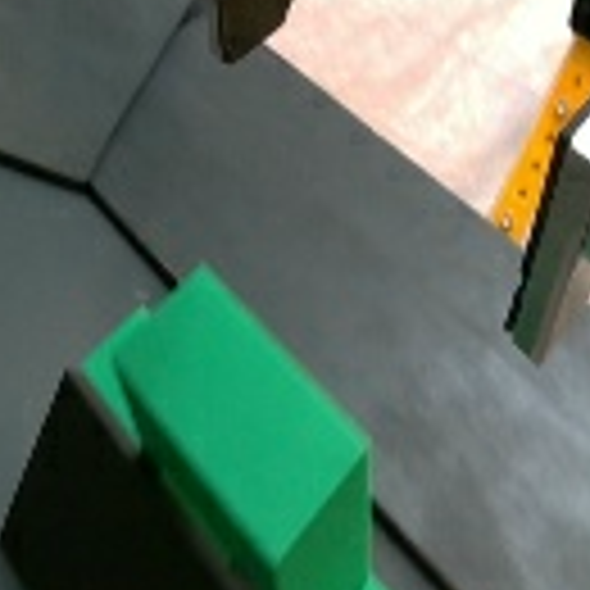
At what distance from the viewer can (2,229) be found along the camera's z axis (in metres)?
0.414

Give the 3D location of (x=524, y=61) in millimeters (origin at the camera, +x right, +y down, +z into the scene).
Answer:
(197, -151, 600)

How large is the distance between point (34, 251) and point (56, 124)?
0.142m

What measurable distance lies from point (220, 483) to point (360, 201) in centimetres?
39.2

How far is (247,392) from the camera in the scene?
0.564 ft

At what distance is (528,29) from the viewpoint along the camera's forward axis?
599 millimetres

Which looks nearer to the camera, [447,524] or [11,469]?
[11,469]

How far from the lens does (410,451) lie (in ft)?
1.406

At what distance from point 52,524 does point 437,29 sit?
51.6 cm

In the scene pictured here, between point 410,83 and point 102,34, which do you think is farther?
point 410,83

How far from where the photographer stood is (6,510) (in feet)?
0.788

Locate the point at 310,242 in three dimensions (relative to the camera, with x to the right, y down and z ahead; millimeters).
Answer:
(12, -28, 519)

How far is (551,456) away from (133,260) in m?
0.298

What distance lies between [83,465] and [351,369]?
0.887 ft

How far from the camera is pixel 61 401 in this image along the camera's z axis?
21.6 cm

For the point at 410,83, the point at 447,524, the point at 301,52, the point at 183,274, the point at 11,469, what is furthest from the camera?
the point at 301,52

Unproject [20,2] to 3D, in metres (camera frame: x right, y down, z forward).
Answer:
(-0.194, -0.156, 0.514)

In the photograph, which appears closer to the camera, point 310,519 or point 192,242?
point 310,519

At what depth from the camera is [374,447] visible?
0.431 metres

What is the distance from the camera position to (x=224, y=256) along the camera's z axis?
516 mm

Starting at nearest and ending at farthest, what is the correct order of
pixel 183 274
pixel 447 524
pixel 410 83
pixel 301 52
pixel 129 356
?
1. pixel 129 356
2. pixel 447 524
3. pixel 183 274
4. pixel 410 83
5. pixel 301 52

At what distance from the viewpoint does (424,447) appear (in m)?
0.429

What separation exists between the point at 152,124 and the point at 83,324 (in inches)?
9.47
